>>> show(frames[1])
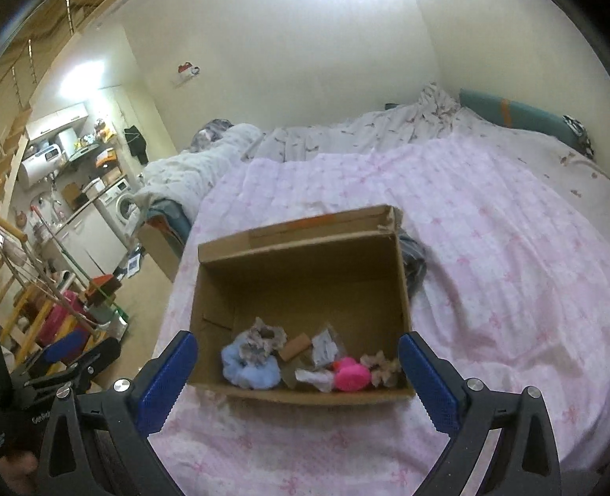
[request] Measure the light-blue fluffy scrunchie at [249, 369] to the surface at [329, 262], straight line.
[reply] Taking depth into account, the light-blue fluffy scrunchie at [249, 369] and the surface at [329, 262] are 7 inches apart.
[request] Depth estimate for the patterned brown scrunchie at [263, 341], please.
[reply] From the lens, the patterned brown scrunchie at [263, 341] is about 12 inches away.
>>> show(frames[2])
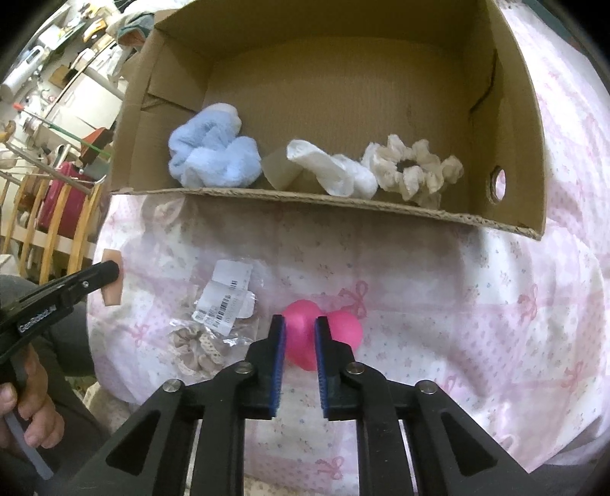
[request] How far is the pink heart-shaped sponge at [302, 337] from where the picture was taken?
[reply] Measured from the camera, the pink heart-shaped sponge at [302, 337] is 5 inches away.
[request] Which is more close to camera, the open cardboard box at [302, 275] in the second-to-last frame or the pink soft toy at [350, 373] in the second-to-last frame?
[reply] When the open cardboard box at [302, 275] in the second-to-last frame and the pink soft toy at [350, 373] in the second-to-last frame are compared by distance to the camera, the closer is the pink soft toy.
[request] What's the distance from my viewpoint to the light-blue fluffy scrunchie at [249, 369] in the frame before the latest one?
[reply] The light-blue fluffy scrunchie at [249, 369] in the frame before the latest one lies at roughly 11 inches from the camera.
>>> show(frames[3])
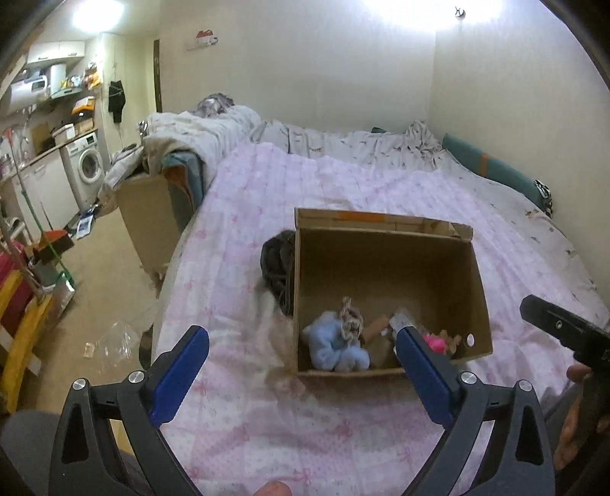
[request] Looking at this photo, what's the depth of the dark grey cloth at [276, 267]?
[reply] The dark grey cloth at [276, 267] is at a depth of 16 inches.
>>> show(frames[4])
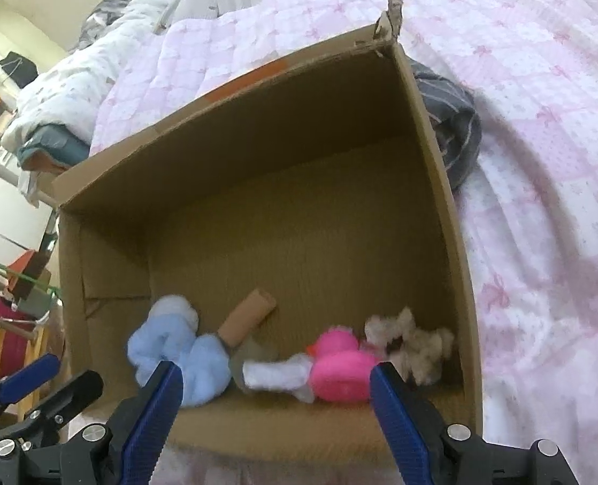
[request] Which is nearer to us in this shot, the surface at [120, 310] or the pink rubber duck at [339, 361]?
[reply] Comparing how far the surface at [120, 310] and the pink rubber duck at [339, 361] are from the camera, the nearer is the pink rubber duck at [339, 361].
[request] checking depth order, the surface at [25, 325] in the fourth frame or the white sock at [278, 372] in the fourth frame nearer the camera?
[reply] Measured from the camera, the closer of the surface at [25, 325] in the fourth frame and the white sock at [278, 372] in the fourth frame is the white sock at [278, 372] in the fourth frame.
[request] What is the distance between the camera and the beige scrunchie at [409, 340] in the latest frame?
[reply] The distance from the camera to the beige scrunchie at [409, 340] in the latest frame is 7 inches.
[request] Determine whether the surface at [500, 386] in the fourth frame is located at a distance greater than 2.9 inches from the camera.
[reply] yes
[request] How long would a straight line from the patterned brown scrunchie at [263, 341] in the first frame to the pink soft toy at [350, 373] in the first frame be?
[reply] The Euclidean distance from the patterned brown scrunchie at [263, 341] in the first frame to the pink soft toy at [350, 373] in the first frame measures 5 inches.
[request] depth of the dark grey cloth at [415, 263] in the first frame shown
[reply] The dark grey cloth at [415, 263] in the first frame shown appears at a camera distance of 14 inches.
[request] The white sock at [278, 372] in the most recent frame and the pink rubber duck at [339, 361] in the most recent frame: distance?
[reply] The straight-line distance between the white sock at [278, 372] in the most recent frame and the pink rubber duck at [339, 361] in the most recent frame is 2 inches.
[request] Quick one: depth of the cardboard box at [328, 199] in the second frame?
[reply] The cardboard box at [328, 199] in the second frame sits 3 inches from the camera.
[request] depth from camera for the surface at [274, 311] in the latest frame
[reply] Relative to the camera, the surface at [274, 311] in the latest frame sits at a depth of 10 inches.
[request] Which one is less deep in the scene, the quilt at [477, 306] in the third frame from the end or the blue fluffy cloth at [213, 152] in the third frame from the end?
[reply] Of the quilt at [477, 306] in the third frame from the end and the blue fluffy cloth at [213, 152] in the third frame from the end, the shallower in depth is the quilt.
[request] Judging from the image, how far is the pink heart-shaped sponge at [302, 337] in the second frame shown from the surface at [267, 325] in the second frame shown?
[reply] The distance separating the pink heart-shaped sponge at [302, 337] in the second frame shown and the surface at [267, 325] in the second frame shown is roughly 2 inches.
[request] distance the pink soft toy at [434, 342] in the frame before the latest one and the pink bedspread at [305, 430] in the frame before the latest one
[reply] The distance from the pink soft toy at [434, 342] in the frame before the latest one to the pink bedspread at [305, 430] in the frame before the latest one is 8 inches.
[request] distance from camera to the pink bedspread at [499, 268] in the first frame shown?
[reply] Looking through the camera, the pink bedspread at [499, 268] in the first frame shown is about 12 inches away.
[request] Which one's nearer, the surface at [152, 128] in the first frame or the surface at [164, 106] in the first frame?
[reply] Of the surface at [164, 106] in the first frame and the surface at [152, 128] in the first frame, the one nearer the lens is the surface at [164, 106] in the first frame.
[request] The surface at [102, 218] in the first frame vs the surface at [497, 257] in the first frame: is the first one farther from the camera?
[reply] yes
